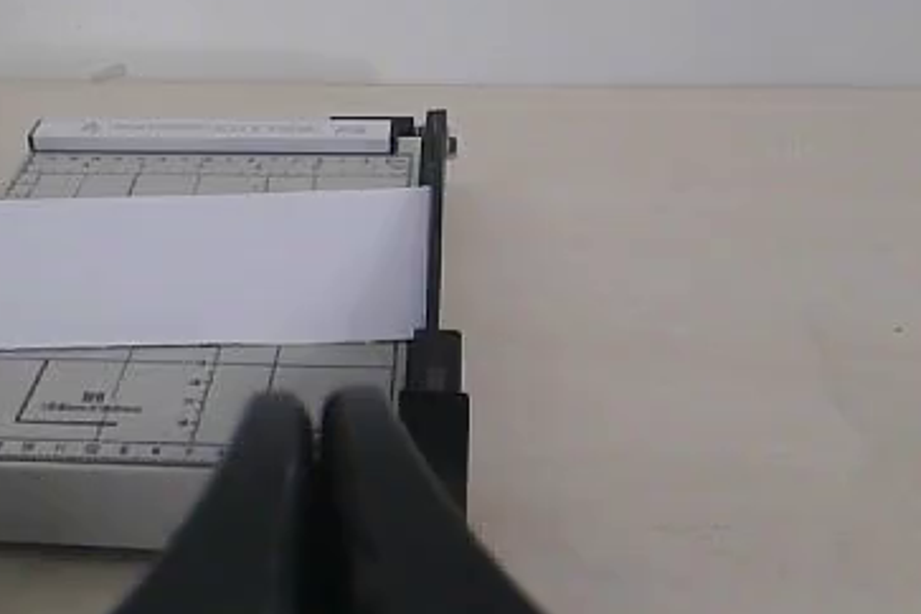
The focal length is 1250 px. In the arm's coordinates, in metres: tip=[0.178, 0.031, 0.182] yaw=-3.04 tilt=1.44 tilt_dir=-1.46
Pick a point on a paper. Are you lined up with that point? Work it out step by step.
Paper: at (209, 267)
Where the gripper would land, going straight down: below the picture
Error right in the picture ≈ -0.047 m
Error up in the picture ≈ 0.302 m
Picture right, in the arm's axes = (cos(yaw), sin(yaw)) = (cos(-3.04), sin(-3.04)) = (-0.995, -0.101)
Picture up, in the arm's axes = (-sin(yaw), cos(yaw)) = (0.101, -0.995)
Move = error right × picture right + error up × picture up = -0.047 × (-0.995, -0.101) + 0.302 × (0.101, -0.995) = (0.077, -0.296) m
New position = tip + move = (0.178, 0.031) + (0.077, -0.296) = (0.255, -0.265) m
Length of the move = √(0.077² + (-0.296)²) = 0.306 m
Lined up (within 0.02 m)? 0.306 ≥ 0.02, so no
